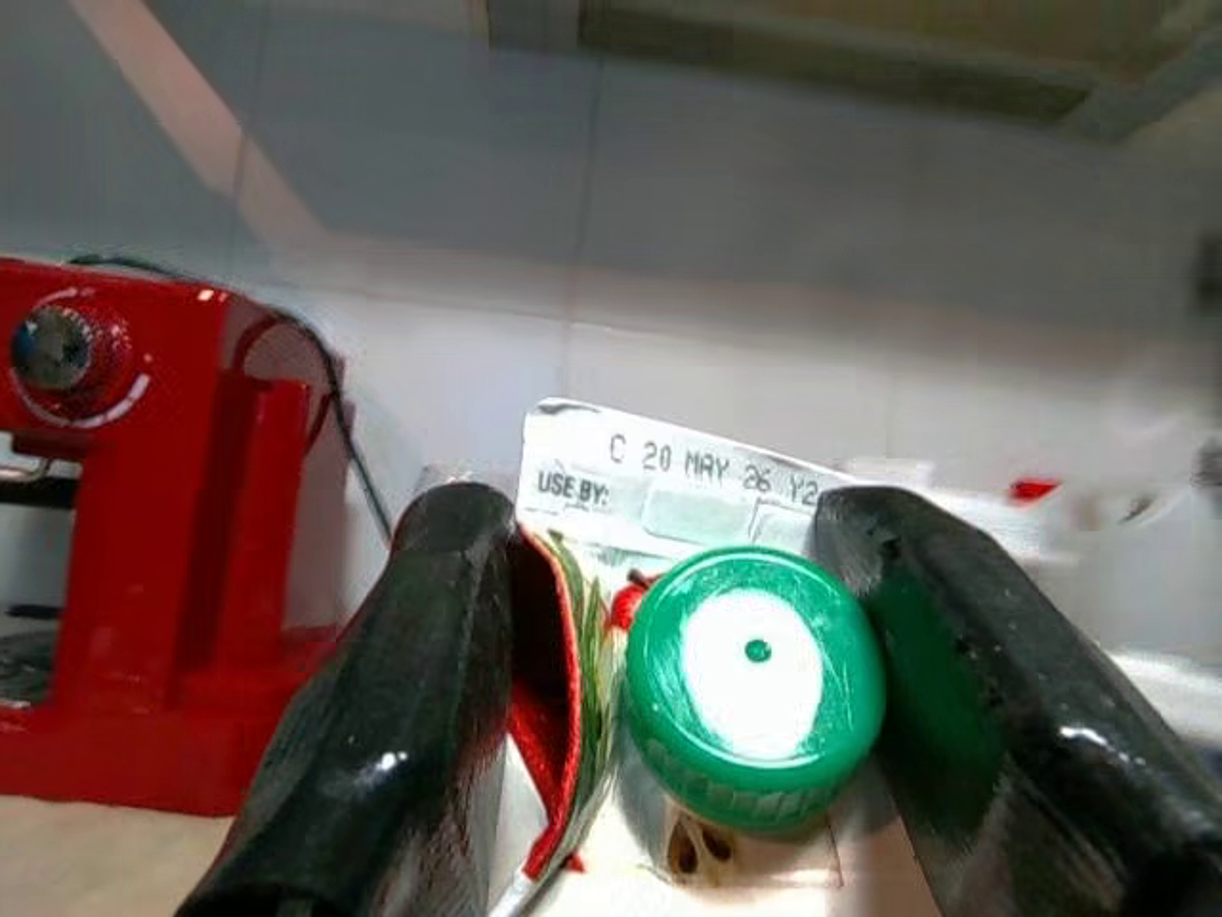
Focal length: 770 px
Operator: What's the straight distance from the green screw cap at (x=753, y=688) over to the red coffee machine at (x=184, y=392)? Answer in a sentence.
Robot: It comes to 41.4 centimeters.
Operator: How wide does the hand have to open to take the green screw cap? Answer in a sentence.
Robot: I'd estimate 2.6 centimeters.
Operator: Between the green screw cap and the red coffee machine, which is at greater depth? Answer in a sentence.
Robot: The red coffee machine sits farther back.
